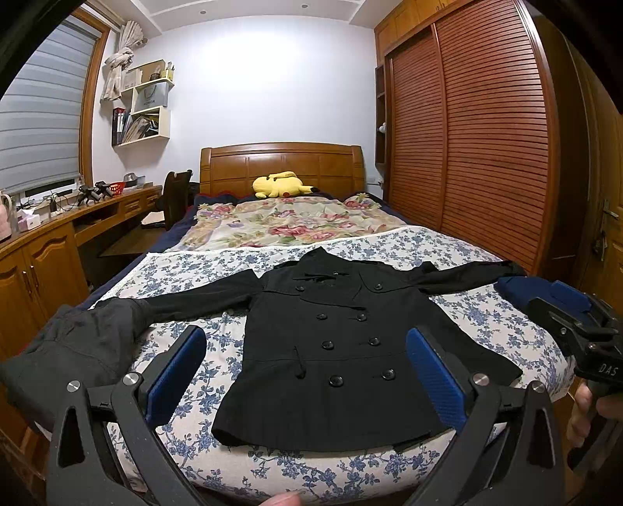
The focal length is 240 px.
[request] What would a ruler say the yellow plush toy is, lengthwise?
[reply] Around 38 cm, longest side.
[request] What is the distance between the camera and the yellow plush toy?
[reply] Close to 179 cm.
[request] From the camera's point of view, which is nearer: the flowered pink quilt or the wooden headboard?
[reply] Looks like the flowered pink quilt.
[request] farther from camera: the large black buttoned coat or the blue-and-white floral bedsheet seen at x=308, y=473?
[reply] Looks like the large black buttoned coat.
